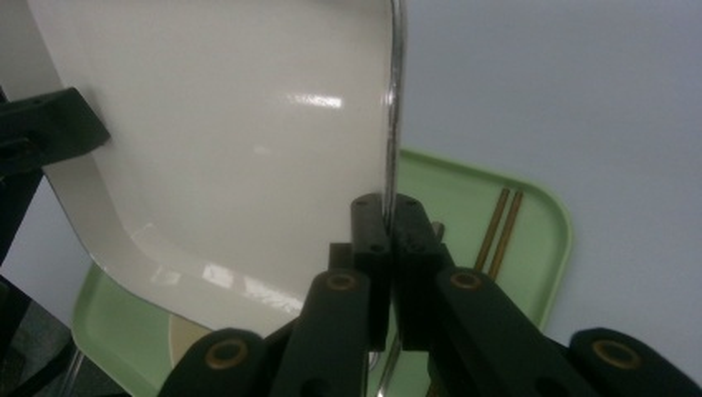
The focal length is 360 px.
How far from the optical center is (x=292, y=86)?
109 mm

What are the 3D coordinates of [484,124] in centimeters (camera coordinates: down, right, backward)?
(-5.0, 9.1, -24.5)

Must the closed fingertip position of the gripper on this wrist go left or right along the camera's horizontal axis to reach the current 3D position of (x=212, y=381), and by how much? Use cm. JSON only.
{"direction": "left", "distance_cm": 2.7}

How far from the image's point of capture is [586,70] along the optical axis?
0.227 metres

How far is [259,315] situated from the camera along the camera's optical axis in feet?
0.526

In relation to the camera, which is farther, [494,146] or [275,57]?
[494,146]

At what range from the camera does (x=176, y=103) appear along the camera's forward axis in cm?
13.2

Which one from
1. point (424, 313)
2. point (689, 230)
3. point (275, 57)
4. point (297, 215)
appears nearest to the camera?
point (424, 313)

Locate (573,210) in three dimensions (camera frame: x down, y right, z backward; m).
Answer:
(0.007, 0.134, -0.214)

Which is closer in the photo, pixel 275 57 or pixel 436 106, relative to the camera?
pixel 275 57

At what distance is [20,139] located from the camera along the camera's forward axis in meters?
0.109

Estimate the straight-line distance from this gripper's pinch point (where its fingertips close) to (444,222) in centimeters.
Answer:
13.8

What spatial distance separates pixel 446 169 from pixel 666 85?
134mm

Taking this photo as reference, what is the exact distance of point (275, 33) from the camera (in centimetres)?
10.1

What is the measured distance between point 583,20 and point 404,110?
0.419ft

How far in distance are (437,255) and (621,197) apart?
0.192 metres

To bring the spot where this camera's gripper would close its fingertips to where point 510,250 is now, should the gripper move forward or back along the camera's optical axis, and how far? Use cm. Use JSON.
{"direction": "forward", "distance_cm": 10.7}

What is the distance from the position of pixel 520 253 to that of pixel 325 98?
0.169 meters

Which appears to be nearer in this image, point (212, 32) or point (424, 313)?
point (424, 313)

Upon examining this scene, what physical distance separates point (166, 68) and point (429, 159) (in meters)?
0.172

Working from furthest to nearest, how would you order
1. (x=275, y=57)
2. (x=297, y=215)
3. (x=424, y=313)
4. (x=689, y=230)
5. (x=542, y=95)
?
(x=542, y=95)
(x=689, y=230)
(x=297, y=215)
(x=275, y=57)
(x=424, y=313)

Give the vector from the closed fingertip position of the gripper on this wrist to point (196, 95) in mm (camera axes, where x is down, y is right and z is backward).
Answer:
(-43, -63, -14)

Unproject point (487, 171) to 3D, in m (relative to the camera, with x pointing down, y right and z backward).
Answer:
(-0.018, 0.088, -0.230)

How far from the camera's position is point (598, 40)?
22.8 centimetres

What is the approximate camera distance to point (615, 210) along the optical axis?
20.6 cm

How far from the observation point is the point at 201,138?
0.444ft

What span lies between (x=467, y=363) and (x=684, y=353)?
0.681ft
